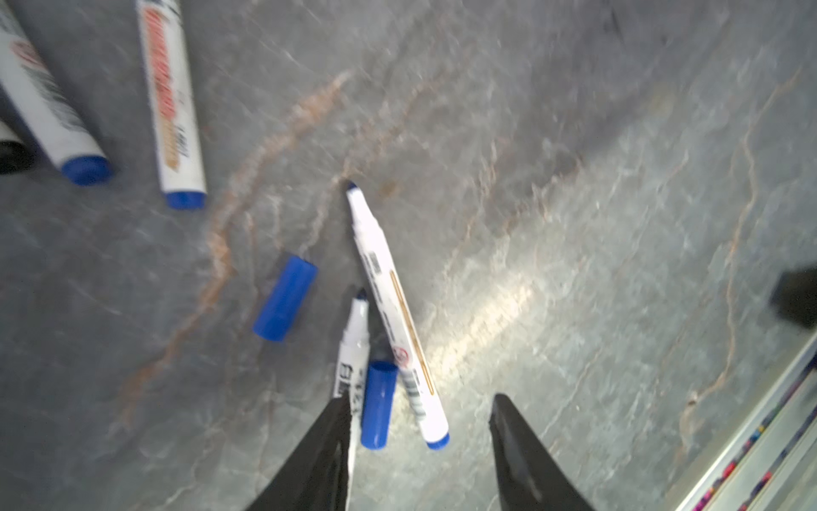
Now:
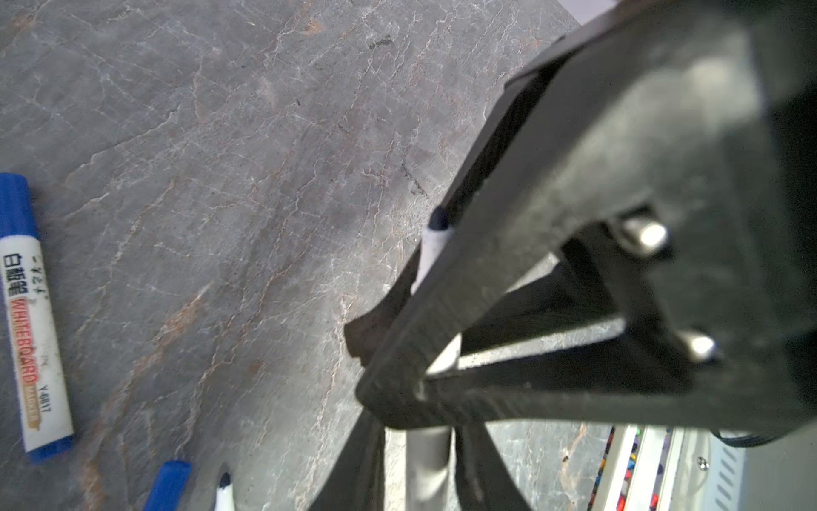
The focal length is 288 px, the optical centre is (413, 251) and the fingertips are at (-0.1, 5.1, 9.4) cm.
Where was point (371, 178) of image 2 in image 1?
out of view
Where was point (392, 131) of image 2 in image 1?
out of view
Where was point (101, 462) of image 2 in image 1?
[230, 235]
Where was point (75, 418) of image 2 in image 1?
[207, 179]
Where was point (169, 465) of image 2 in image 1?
[298, 259]
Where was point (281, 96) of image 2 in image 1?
out of view
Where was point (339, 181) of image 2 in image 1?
out of view
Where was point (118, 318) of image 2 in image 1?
[250, 81]
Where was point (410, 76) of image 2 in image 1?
out of view
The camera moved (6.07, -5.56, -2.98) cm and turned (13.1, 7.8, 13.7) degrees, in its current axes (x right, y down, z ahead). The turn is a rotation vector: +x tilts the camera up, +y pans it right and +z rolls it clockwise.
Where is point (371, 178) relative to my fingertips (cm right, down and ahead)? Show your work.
In image 1: out of view, so can't triangulate
Depth ≈ 22.9 cm
Right of the camera ≈ -3.4 cm
Down from the camera ≈ -5.4 cm
From the fingertips = (right, down, depth) − fingertips = (-3.4, -5.4, 22.9) − (-0.1, 5.1, 9.4) = (-3.3, -10.5, 13.5) cm
Between the fingers? no
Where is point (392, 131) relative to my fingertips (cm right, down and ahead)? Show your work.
In image 1: out of view, so can't triangulate
Depth ≈ 24.7 cm
Right of the camera ≈ -1.8 cm
Down from the camera ≈ -9.6 cm
From the fingertips = (right, down, depth) − fingertips = (-1.8, -9.6, 24.7) − (-0.1, 5.1, 9.4) = (-1.7, -14.7, 15.3) cm
Between the fingers? no
